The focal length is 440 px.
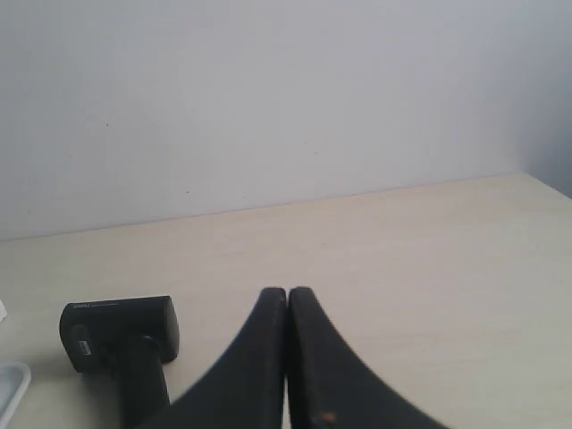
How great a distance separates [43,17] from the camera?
0.579 meters

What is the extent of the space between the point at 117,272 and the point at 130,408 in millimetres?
293

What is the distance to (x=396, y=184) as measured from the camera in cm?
71.7

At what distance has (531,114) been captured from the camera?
0.679 metres

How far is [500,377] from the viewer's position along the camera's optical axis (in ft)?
1.188

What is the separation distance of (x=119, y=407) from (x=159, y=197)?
0.414 meters

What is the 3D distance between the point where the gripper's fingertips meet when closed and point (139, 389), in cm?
26.6

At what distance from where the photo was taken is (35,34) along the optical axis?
1.931 feet

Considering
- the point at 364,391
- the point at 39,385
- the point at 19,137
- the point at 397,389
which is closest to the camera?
the point at 364,391

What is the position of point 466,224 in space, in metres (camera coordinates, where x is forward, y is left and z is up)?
(0.593, -0.244, -0.036)

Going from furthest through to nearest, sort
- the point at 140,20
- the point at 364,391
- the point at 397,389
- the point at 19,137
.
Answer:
the point at 19,137 > the point at 140,20 > the point at 397,389 > the point at 364,391

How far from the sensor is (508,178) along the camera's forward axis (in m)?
0.715

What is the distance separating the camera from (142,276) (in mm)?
567

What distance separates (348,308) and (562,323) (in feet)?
0.645

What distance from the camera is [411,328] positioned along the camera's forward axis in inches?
16.70

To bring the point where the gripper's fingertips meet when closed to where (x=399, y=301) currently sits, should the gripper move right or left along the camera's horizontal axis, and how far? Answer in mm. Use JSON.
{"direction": "right", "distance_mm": 120}

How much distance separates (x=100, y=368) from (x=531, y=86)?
0.673 meters

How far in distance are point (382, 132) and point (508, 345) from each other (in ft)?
1.210

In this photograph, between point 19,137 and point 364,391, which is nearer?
point 364,391

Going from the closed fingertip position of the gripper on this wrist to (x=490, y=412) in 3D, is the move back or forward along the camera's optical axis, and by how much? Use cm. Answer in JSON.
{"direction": "forward", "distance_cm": 21.5}

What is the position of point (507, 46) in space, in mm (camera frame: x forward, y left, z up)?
(629, -315, 215)

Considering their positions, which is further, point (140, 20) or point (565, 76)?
point (565, 76)

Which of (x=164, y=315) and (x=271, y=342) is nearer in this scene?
(x=271, y=342)

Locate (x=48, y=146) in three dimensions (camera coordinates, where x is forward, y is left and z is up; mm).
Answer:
(661, 351, 77)

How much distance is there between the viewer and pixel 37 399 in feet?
1.301

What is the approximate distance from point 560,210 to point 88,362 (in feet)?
1.967

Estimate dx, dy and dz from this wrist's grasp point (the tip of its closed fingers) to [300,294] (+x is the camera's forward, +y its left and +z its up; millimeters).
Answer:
(-9, -5, 7)
